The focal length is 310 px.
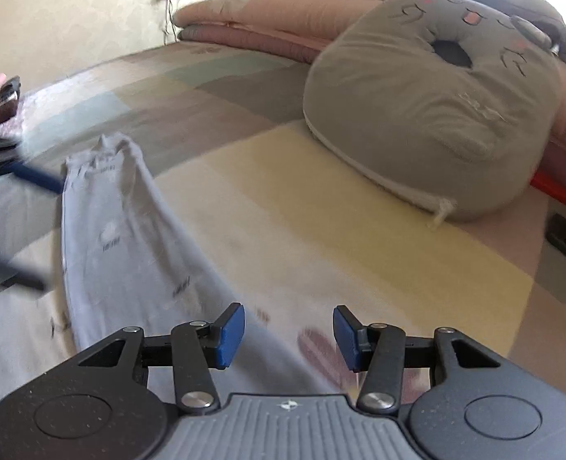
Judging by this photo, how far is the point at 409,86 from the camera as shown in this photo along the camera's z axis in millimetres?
281

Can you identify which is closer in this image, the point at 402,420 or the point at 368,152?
the point at 402,420

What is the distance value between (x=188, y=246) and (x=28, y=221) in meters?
0.203

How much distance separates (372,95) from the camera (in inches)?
11.70

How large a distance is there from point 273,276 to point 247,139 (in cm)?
20.2

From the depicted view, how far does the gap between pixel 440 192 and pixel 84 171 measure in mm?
391

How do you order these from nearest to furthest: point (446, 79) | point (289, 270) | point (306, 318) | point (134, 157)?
1. point (306, 318)
2. point (289, 270)
3. point (446, 79)
4. point (134, 157)

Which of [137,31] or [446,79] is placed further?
[137,31]

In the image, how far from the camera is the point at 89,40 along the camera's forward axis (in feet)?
3.572

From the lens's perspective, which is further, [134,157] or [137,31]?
[137,31]

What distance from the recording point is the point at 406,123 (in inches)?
10.54

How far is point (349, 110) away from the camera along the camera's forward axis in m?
0.311

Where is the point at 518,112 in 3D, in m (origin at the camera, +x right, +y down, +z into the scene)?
(0.235, -0.122, 0.225)

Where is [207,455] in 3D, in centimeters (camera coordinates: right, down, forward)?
(-1.3, 3.8, 4.1)

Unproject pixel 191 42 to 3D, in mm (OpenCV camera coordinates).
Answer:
(-323, -656, 894)

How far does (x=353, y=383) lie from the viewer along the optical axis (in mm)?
163

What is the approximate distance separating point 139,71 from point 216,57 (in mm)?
201

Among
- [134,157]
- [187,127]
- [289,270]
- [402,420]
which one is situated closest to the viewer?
[402,420]

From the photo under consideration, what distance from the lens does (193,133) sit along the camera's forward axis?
1.210 ft

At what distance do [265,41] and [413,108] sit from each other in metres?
0.581

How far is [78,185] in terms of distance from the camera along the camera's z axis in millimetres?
291

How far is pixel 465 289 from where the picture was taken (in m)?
0.209

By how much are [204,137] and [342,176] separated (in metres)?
0.178
